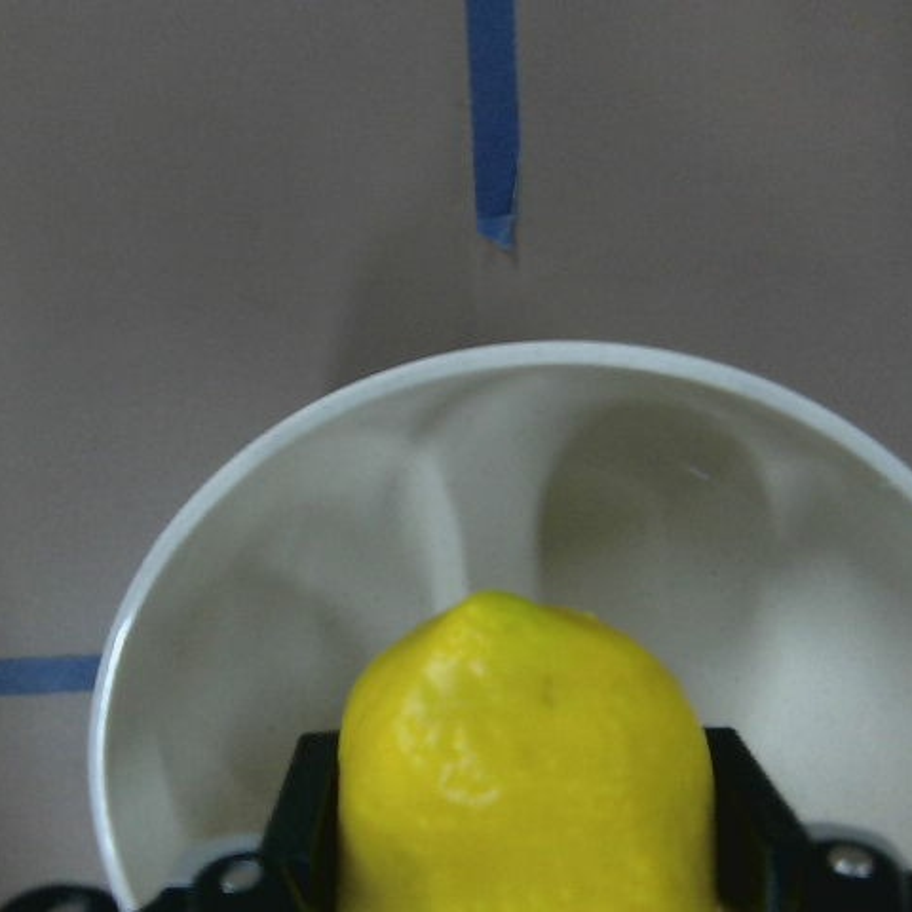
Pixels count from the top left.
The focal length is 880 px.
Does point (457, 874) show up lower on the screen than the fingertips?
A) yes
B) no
A) yes
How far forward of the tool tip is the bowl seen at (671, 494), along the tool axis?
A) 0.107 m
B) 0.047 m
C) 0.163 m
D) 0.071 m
B) 0.047 m
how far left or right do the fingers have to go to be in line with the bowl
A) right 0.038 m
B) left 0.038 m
A) right 0.038 m
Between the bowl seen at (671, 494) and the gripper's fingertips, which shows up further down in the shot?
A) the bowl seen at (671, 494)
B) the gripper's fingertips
B) the gripper's fingertips
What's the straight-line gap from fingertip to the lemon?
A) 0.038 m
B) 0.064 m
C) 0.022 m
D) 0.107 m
A) 0.038 m
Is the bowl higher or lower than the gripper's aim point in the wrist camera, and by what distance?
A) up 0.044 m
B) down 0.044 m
A) up 0.044 m
